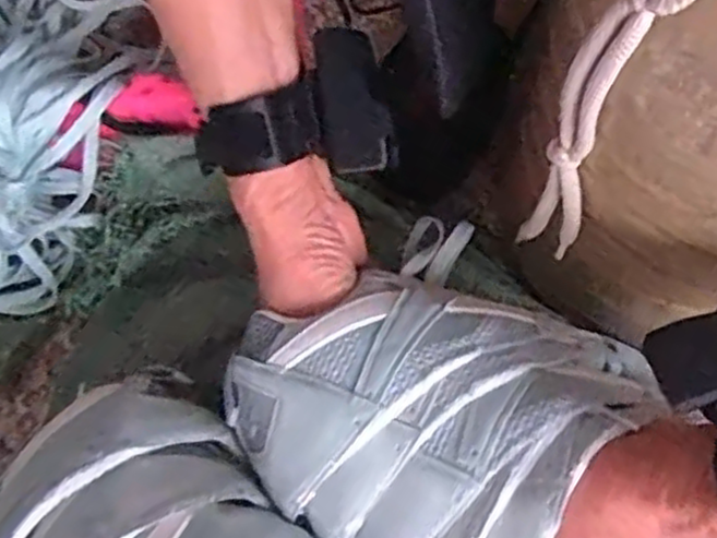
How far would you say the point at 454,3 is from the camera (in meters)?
0.336

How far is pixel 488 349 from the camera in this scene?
36.4 centimetres

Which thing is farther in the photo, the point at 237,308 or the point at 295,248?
the point at 237,308

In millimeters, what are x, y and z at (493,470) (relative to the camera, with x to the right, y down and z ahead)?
(57, 82, 334)

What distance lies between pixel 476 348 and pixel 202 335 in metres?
0.212

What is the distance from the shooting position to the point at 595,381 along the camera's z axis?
13.96 inches

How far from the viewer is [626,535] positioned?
314mm

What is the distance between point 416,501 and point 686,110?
0.638 feet

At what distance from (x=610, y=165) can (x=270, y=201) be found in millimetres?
159

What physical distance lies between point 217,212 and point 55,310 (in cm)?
12.1

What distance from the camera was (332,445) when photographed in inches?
14.03

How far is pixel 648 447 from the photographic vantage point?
31.6 centimetres

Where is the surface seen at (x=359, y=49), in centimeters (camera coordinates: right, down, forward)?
(0.1, -10.6, 36.6)

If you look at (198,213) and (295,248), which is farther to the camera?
(198,213)

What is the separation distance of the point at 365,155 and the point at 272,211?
52mm

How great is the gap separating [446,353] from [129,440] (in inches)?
6.00

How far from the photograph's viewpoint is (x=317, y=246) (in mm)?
385

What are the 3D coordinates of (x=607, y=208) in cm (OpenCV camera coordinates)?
(11.3, -2.8, 34.9)

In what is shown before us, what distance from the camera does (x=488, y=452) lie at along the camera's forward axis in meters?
0.337

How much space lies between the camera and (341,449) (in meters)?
0.354
